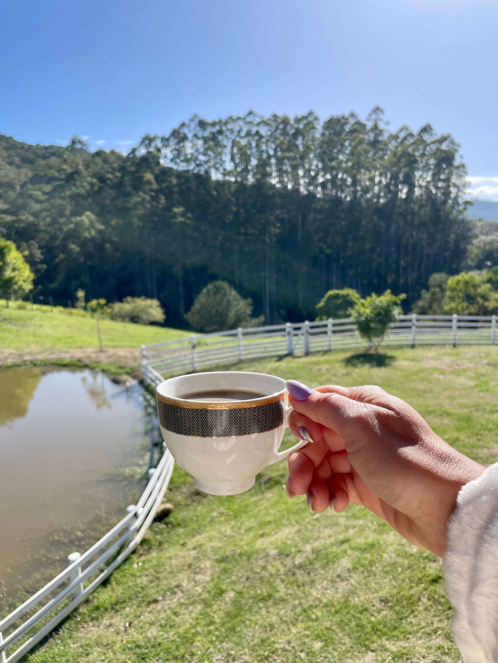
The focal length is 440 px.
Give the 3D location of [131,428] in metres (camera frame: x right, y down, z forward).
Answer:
(-1.41, 1.17, 5.30)

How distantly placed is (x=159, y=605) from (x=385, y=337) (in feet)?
23.5

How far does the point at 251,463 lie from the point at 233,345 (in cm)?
781

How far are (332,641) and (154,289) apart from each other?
27.1m

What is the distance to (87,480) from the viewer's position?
3.96 metres

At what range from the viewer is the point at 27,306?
15.6 meters

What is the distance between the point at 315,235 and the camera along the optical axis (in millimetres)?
28094

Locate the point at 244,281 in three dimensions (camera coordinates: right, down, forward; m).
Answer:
(-0.27, -3.20, 27.83)

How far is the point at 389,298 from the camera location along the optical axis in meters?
7.80

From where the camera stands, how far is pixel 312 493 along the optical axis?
869mm

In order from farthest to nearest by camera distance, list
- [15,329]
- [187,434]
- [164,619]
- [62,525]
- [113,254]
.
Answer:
1. [113,254]
2. [15,329]
3. [62,525]
4. [164,619]
5. [187,434]

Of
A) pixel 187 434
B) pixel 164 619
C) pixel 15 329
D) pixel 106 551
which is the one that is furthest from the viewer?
pixel 15 329

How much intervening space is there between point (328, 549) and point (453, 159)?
29597mm

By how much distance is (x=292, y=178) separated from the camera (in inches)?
1105

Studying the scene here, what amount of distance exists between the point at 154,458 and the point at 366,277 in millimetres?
26435

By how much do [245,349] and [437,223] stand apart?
23.5m

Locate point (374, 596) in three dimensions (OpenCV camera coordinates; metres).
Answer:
(0.52, 1.10, 1.83)

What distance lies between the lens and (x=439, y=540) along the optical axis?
2.13 ft

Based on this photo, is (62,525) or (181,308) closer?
(62,525)

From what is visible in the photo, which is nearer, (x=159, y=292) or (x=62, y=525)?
(x=62, y=525)

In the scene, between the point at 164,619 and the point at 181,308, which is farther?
the point at 181,308

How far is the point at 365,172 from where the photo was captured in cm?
2766

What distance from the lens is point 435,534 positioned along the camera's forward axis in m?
0.64
